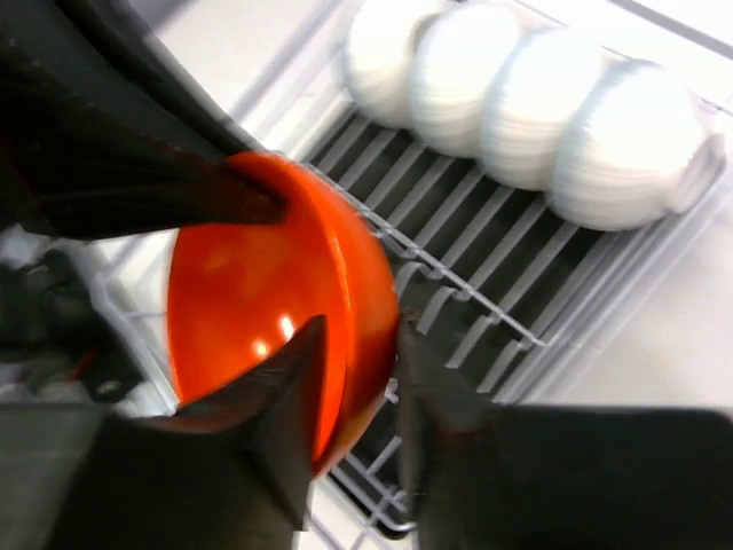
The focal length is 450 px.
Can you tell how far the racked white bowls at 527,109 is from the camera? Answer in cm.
Roughly 29.6cm from the viewpoint.

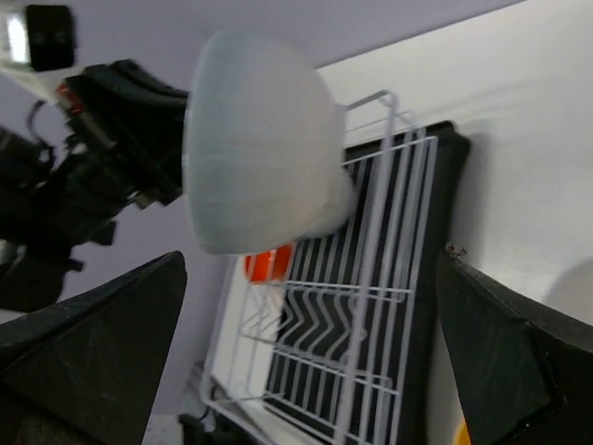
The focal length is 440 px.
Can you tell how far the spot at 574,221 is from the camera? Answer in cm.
Roughly 41.1cm from the viewpoint.

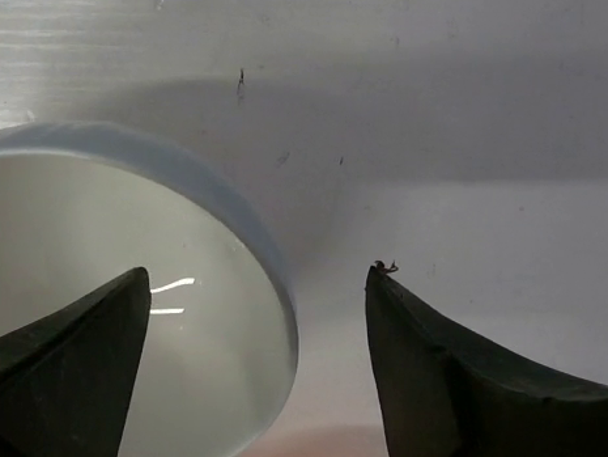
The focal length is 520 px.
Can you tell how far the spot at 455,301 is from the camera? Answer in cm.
Roughly 21.3cm from the viewpoint.

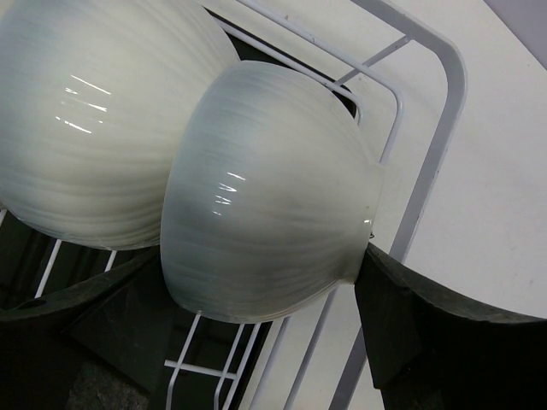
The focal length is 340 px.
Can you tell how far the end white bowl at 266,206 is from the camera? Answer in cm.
Roughly 10.2cm from the viewpoint.

